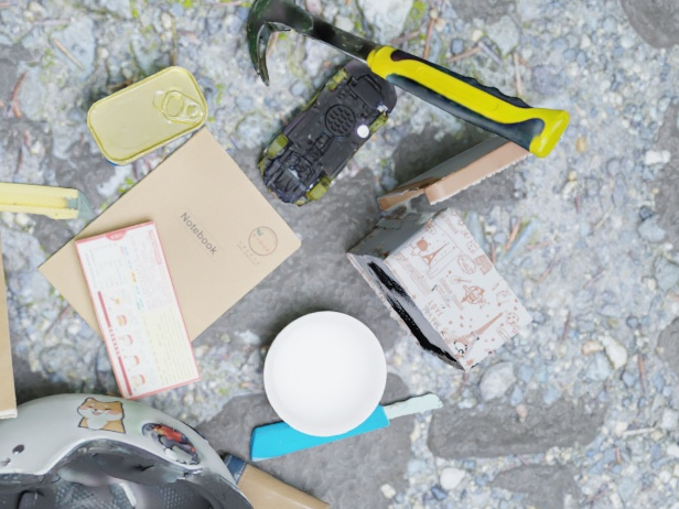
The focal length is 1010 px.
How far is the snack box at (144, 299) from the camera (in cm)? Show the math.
Opposite edges: (114, 230), (163, 391)
Real span ≈ 15.8 cm
Span in pixels = √((163 − 114)² + (391 − 230)²) = 168 px
Depth = focal length × real span ÷ span in pixels = 1010 × 15.8 ÷ 168 = 95.0 cm
